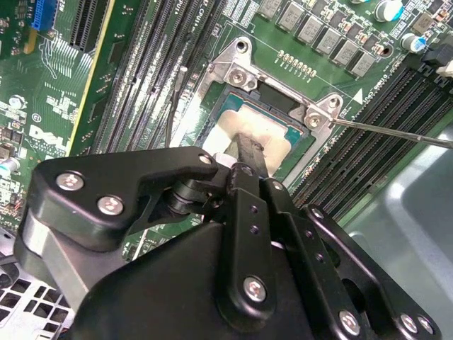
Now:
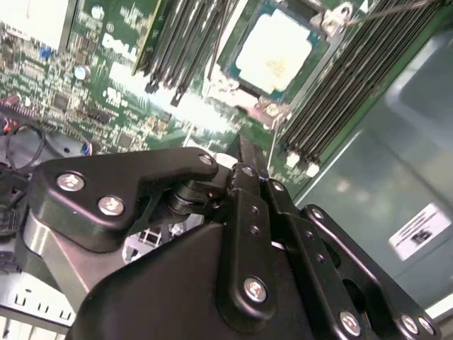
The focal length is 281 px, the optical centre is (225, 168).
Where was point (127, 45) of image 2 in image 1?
[60, 138]
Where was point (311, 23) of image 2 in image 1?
[291, 116]
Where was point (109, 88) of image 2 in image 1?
hidden
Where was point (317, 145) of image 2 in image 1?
hidden
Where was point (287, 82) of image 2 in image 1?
hidden
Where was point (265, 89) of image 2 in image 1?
hidden
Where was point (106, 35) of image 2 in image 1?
[33, 126]
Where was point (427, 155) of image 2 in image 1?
[441, 321]
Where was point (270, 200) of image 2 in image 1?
on the gripper
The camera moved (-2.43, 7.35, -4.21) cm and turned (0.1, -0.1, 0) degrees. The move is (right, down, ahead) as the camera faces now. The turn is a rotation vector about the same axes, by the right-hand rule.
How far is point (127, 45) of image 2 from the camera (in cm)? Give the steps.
Same point in image 1: (60, 138)
Lens distortion: small
Without the rotation = (60, 138) rotated by (-0.1, 0.1, 0) degrees = (61, 139)
Parallax in y = 139 − 45 = 94 px
Pixels from centre = 139 − 168 = -29 px
Depth = (focal length × move down − pixels from centre × move ahead) ÷ parallax = (281 × 7.35 − (-29) × (-4.21)) ÷ 94 = (2065.35 − 122.09) ÷ 94 = 1943.26 ÷ 94 = 20.7 cm
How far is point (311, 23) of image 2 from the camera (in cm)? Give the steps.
Same point in image 1: (291, 116)
Lens distortion: small
Without the rotation = (291, 116) rotated by (-0.1, 0.1, 0) degrees = (291, 116)
Parallax in y = 116 − 23 = 93 px
Pixels from centre = 116 − 168 = -52 px
Depth = (focal length × move down − pixels from centre × move ahead) ÷ parallax = (281 × 7.35 − (-52) × (-4.21)) ÷ 93 = (2065.35 − 218.92) ÷ 93 = 1846.43 ÷ 93 = 19.9 cm
